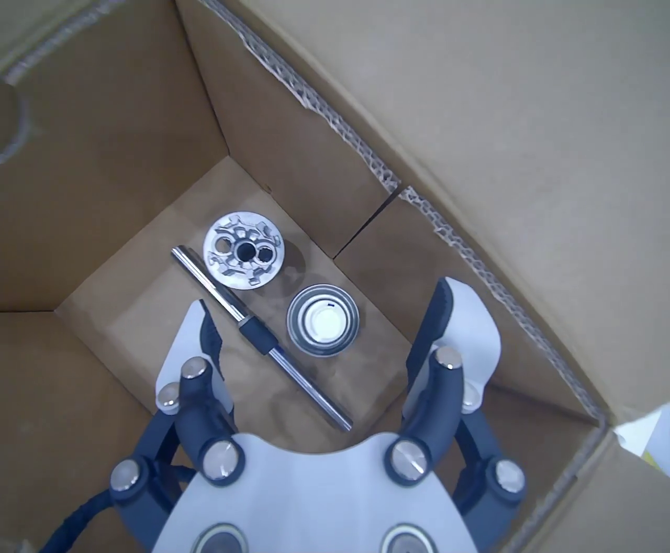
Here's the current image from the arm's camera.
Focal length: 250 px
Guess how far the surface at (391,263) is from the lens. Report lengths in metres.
0.159 m
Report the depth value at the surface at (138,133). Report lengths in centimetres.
15.3 cm
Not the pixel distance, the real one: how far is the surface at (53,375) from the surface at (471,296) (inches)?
10.6 in
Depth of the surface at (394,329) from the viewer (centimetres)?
24.7 cm
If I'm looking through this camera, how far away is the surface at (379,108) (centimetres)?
8.7 cm
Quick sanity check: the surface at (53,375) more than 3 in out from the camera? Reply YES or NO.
YES
